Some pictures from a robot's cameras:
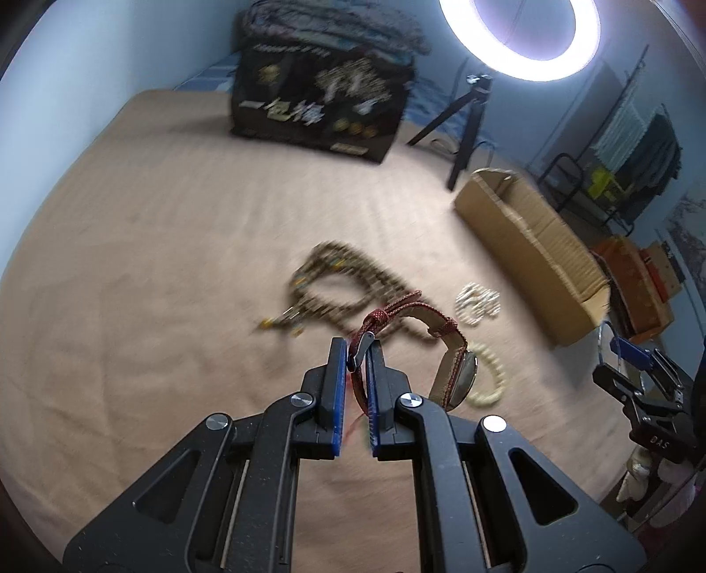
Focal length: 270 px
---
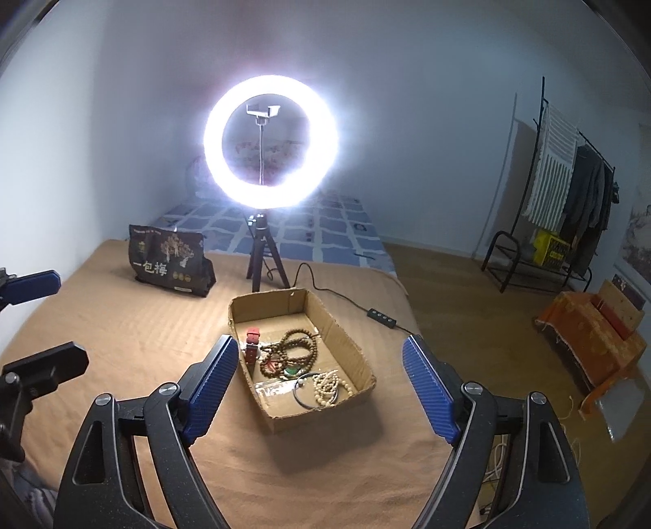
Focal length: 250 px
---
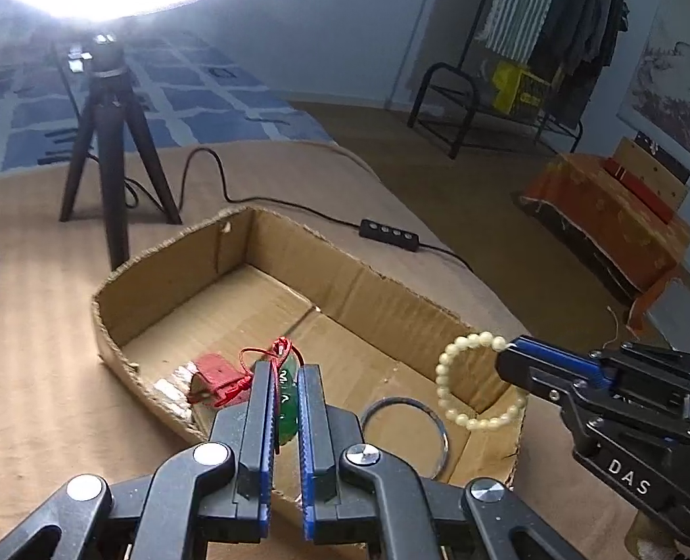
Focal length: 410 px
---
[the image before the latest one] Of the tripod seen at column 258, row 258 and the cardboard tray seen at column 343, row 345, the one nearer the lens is the cardboard tray.
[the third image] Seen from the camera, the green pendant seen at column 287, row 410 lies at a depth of 11 centimeters.
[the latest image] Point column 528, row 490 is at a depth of 27 centimeters.
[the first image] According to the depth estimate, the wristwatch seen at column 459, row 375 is 11 centimeters from the camera.
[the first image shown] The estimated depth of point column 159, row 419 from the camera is 13 centimeters.
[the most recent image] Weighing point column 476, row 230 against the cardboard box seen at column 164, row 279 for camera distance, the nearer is the cardboard box seen at column 164, row 279.
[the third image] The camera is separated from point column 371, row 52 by 177 centimeters.
